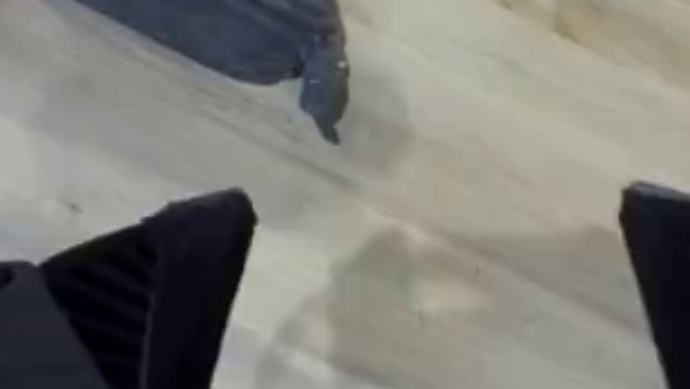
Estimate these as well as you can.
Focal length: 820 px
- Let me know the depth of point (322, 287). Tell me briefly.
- Approximately 461 mm.
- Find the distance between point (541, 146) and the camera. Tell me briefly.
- Roughly 459 mm.
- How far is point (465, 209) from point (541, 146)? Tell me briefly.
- Around 57 mm.
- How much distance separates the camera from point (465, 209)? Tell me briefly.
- Looks like 459 mm.
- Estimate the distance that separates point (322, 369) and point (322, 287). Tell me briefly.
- roughly 45 mm
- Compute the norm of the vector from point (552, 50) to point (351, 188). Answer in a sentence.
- My estimate is 141 mm.
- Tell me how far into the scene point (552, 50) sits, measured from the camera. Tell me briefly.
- Around 461 mm.
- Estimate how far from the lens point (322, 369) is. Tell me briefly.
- Approximately 459 mm.
